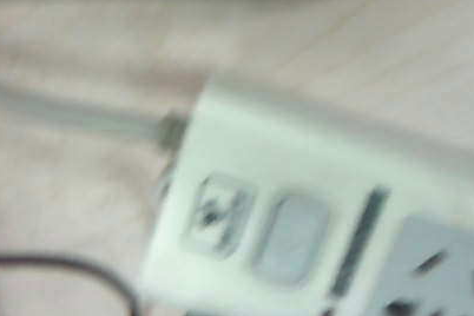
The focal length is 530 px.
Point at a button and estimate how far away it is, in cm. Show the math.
Pixel: (290, 239)
Opposite edges: (277, 281), (307, 196)
Apparent size = √((307 − 277)² + (281 − 196)²) = 90 px
Actual size ≈ 2.3 cm
Depth = focal length × actual size / apparent size = 530 × 2.3 / 90 = 13.5 cm
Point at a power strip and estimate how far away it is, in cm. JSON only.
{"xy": [370, 263], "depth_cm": 12.9}
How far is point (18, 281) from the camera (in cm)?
17.1
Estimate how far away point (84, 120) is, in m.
0.158
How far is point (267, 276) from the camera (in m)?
0.130
